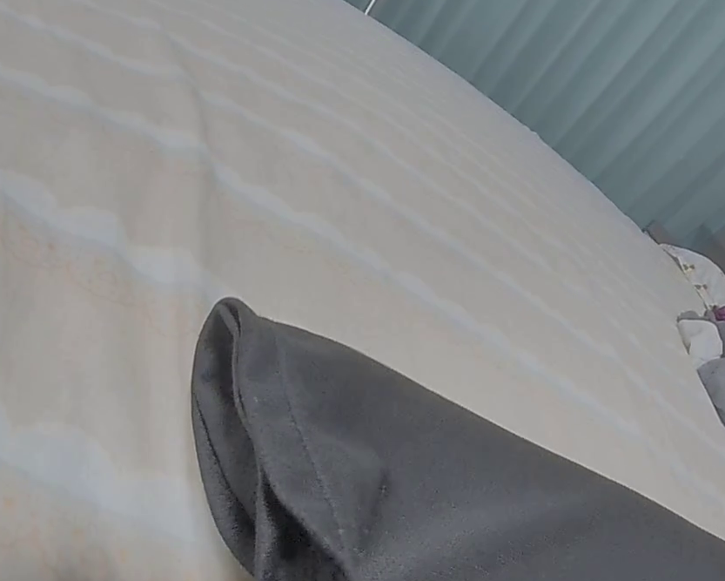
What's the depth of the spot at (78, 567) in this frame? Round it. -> Looks like 7 cm.
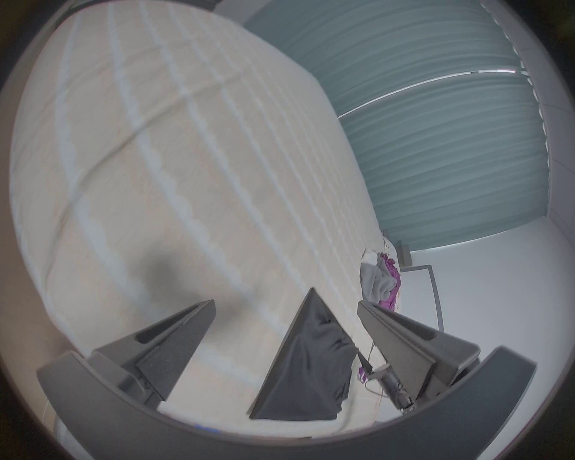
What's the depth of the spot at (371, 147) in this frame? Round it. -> Looks like 125 cm.
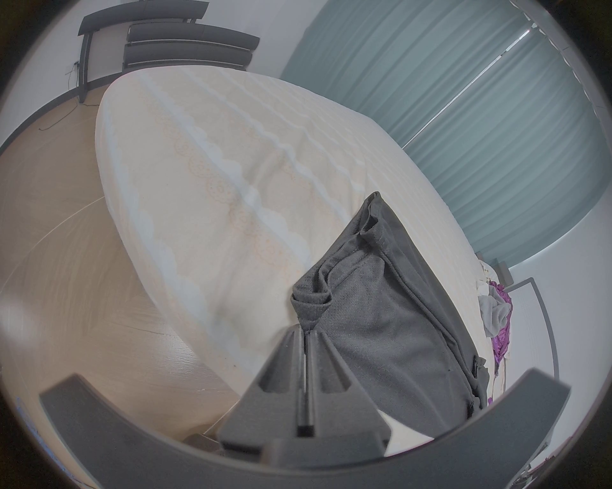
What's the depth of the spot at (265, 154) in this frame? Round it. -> Looks like 15 cm.
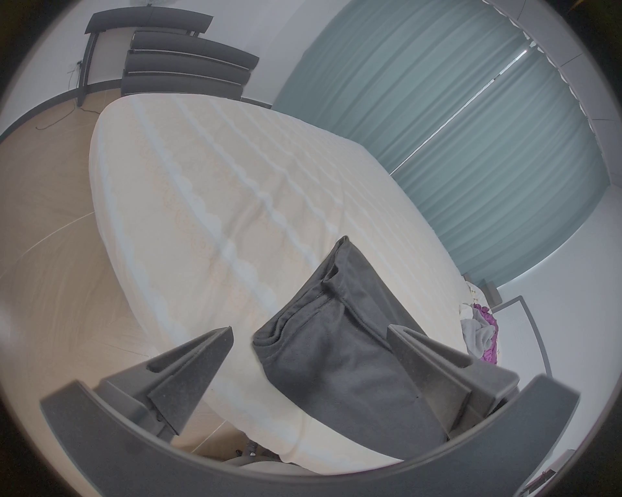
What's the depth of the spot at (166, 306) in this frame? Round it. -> Looks like 10 cm.
